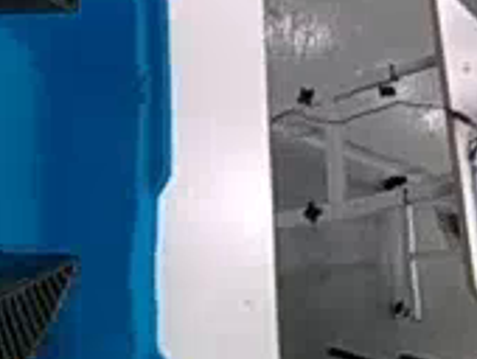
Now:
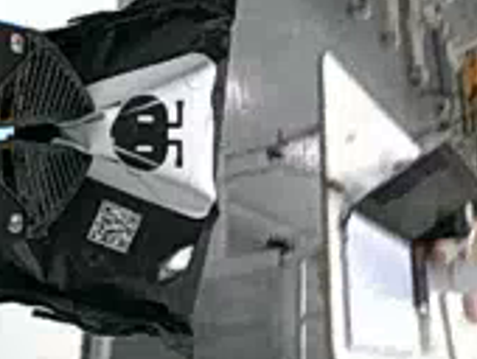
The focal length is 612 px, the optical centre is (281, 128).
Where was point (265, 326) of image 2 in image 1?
[375, 266]
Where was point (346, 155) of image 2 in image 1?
[465, 86]
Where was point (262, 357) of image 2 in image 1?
[374, 296]
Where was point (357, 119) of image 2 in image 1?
[470, 48]
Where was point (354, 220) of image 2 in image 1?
out of view
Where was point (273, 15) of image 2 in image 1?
out of view
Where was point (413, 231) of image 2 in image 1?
out of view
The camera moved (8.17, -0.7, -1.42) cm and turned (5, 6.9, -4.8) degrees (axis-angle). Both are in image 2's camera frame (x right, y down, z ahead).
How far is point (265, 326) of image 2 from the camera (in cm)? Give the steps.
Same point in image 1: (375, 266)
Lens distortion: small
Corrected for the turn = (375, 266) rotated by (-5, -6.9, 4.8) degrees = (288, 326)
Shift in x = 288 - 265 = 23 px
Pixels from centre = 288 - 281 = 7 px
Depth = (focal length · move right - pixels from centre · move ahead) / shift = (612 · 8.17 - 7 · (-1.42)) / 23 = (5000.04 - (-9.94)) / 23 = 5009.98 / 23 = 217.8 cm
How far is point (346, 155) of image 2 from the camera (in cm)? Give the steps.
Same point in image 1: (465, 86)
Lens distortion: small
Corrected for the turn = (465, 86) rotated by (-5, -6.9, 4.8) degrees = (388, 152)
Shift in x = 388 - 346 = 42 px
Pixels from centre = 388 - 281 = 107 px
Depth = (focal length · move right - pixels from centre · move ahead) / shift = (612 · 8.17 - 107 · (-1.42)) / 42 = (5000.04 - (-151.94)) / 42 = 5151.98 / 42 = 122.7 cm
